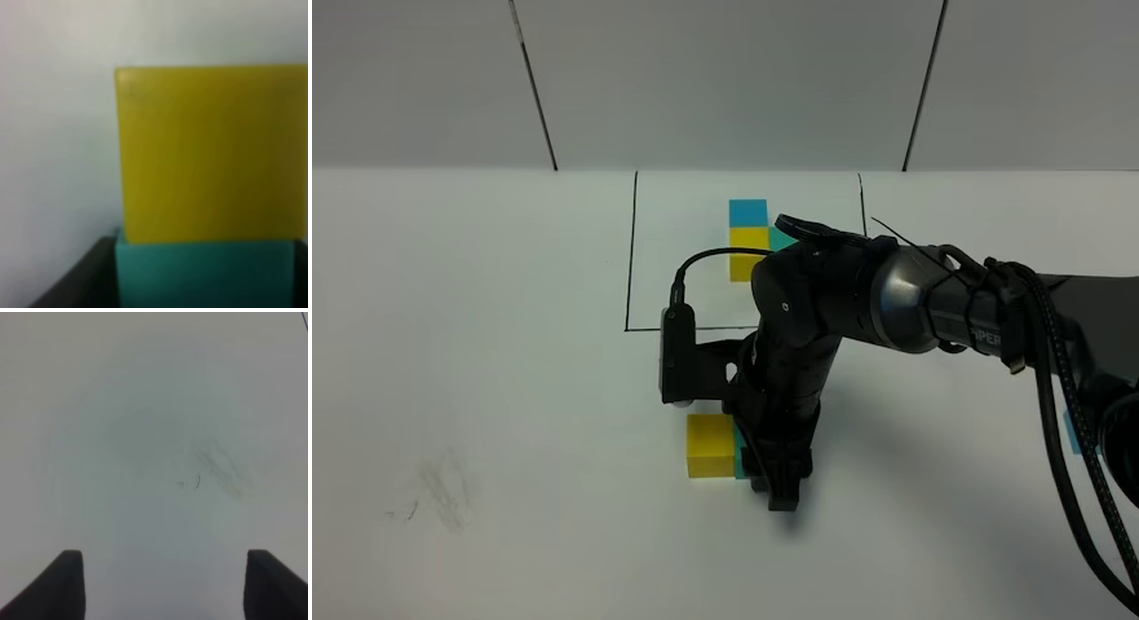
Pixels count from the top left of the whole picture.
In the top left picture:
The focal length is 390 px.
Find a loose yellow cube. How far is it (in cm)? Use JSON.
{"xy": [213, 151], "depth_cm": 9.0}
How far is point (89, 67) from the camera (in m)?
0.113
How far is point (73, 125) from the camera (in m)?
0.117
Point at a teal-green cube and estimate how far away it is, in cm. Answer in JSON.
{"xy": [203, 273], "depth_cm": 9.6}
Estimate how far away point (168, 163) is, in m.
0.091
